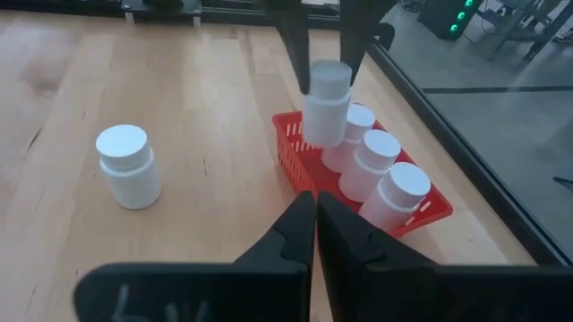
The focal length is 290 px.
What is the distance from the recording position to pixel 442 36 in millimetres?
3092

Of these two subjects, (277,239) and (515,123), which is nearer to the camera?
(277,239)

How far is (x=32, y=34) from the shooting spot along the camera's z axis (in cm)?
41.5

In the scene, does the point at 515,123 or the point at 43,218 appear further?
the point at 515,123

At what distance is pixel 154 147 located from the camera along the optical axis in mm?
311

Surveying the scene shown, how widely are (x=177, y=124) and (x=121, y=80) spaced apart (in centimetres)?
11.7

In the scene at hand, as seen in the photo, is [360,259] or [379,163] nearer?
[360,259]

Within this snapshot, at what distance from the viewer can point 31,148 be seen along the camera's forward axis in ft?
0.929

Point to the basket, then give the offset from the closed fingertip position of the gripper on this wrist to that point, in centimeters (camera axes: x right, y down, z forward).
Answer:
(291, 156), offset (-0.5, -2.3, 17.5)

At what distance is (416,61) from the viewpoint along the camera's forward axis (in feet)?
8.548

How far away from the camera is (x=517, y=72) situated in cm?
279.1

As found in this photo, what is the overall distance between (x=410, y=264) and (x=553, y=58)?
449.3 centimetres

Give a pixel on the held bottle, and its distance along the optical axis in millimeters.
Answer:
[327, 106], 245 millimeters

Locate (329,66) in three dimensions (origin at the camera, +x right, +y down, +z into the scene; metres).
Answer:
(0.037, -0.079, 0.242)

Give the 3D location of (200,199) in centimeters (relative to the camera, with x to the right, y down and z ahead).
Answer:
(-8.2, 3.7, 27.8)

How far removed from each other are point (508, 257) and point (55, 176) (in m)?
0.452

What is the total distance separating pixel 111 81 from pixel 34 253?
23.4 cm

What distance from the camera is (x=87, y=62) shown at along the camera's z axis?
0.393 meters

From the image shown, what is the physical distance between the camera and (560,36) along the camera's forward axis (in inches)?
128.73
